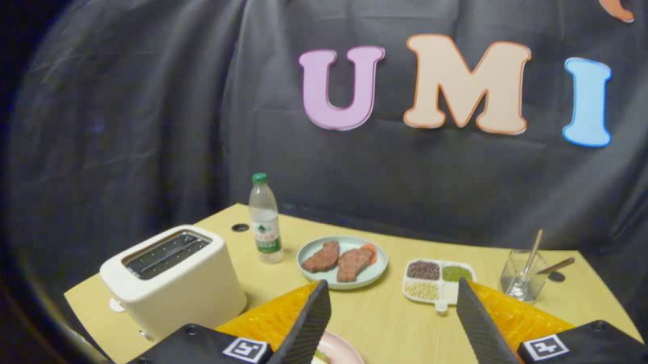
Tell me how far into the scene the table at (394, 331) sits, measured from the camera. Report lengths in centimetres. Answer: Depth: 37.9 centimetres.
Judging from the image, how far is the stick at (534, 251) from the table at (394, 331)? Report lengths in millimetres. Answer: My estimate is 331 millimetres.
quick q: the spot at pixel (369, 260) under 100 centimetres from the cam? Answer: yes
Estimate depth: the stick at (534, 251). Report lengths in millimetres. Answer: About 382 millimetres from the camera.
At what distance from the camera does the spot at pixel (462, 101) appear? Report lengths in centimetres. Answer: Roughly 61.6 centimetres.
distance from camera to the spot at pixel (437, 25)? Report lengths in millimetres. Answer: It's 588 millimetres away.
